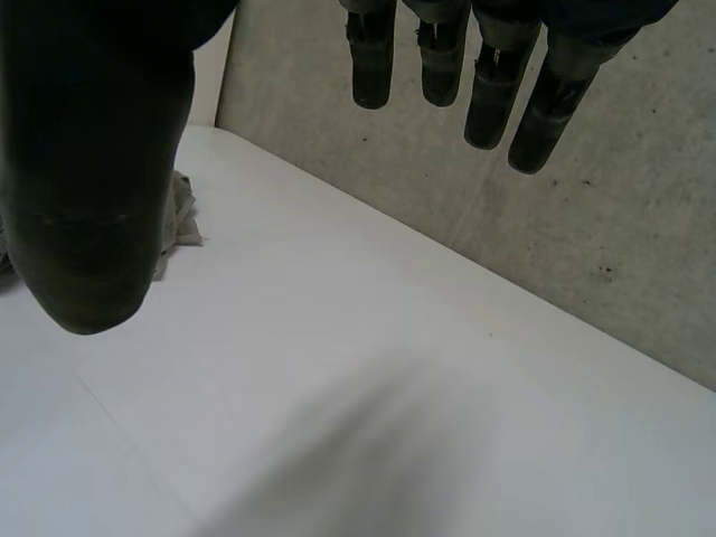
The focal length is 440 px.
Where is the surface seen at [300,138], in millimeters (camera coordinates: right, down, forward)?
(-100, -236, 821)

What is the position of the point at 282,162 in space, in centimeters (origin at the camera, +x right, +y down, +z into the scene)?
(-13.5, -19.3, 83.4)

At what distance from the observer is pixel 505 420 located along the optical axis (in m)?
0.386

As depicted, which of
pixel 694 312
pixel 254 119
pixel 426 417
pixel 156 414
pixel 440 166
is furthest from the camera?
pixel 254 119

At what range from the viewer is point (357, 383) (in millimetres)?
368

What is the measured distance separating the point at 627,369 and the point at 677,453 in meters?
0.120

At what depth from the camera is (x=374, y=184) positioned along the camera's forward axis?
0.749 metres

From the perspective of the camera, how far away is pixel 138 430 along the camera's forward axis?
269 millimetres

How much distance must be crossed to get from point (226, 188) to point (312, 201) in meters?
0.135

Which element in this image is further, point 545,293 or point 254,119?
point 254,119

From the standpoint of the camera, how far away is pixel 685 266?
0.526m

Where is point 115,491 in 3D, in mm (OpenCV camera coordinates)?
(-128, 122, 235)

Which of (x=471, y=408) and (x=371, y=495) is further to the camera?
(x=471, y=408)

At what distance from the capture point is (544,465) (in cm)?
35.4

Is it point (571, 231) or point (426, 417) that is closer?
point (426, 417)

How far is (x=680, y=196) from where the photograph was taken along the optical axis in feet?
1.694

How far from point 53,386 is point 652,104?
25.61 inches

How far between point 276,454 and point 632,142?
53.8cm

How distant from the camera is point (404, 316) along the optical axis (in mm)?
476

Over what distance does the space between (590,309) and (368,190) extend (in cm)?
38.5

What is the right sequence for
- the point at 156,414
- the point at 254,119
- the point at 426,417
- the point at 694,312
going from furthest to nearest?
1. the point at 254,119
2. the point at 694,312
3. the point at 426,417
4. the point at 156,414

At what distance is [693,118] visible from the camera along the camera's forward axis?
1.633 feet

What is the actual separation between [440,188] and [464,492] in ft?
1.551
